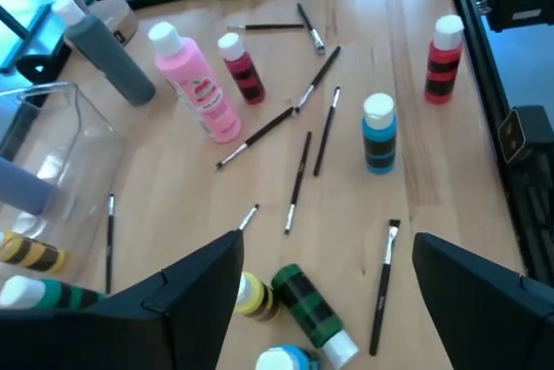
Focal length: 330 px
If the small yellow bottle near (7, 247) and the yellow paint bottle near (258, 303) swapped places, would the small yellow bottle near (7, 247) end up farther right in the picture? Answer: Yes.
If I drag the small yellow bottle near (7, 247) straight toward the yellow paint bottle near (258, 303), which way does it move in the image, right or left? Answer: Right.
